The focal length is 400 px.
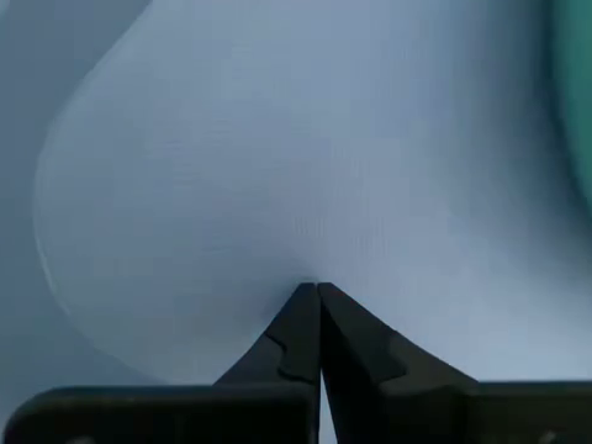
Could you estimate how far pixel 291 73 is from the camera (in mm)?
104

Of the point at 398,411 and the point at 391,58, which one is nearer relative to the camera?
the point at 398,411

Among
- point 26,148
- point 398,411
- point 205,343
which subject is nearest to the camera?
point 398,411

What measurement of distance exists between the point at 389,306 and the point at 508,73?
0.075m

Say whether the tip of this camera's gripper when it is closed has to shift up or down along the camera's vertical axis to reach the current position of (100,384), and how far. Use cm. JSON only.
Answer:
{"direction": "down", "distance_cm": 2.1}

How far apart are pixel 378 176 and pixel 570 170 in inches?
2.28

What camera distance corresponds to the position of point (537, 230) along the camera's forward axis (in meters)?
0.125

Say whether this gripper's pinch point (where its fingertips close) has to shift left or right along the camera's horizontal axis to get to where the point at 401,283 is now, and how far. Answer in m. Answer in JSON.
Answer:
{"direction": "right", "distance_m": 0.027}

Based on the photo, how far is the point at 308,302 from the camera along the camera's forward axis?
0.300 ft

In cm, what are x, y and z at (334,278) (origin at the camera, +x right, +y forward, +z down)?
(1.1, 11.5, 1.6)

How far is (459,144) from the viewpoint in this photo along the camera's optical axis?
0.386 ft

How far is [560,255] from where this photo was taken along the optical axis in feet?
0.418

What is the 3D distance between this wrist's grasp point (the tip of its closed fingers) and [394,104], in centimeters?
5.7

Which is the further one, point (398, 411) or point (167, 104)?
point (167, 104)

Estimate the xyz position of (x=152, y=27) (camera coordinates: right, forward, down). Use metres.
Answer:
(-0.034, 0.092, -0.046)

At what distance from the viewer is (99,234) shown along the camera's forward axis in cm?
9.4

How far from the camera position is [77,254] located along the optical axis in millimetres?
93

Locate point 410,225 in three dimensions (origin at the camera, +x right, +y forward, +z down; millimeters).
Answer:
(33, 118, 1)

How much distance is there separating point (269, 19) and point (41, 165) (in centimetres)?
6.5

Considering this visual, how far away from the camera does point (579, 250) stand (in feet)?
0.418

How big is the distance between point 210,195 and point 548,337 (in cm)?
11.5

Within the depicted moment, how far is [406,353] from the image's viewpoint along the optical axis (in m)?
0.068

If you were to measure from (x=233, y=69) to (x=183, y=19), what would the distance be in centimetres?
1.6

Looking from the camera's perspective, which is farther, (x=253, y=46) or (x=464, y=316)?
(x=464, y=316)

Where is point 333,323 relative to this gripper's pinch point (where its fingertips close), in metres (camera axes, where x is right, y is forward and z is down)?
(0.003, -0.028, 0.001)

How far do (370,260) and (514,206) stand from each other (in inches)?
1.86

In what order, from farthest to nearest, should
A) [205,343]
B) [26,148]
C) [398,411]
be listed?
[205,343] > [26,148] > [398,411]
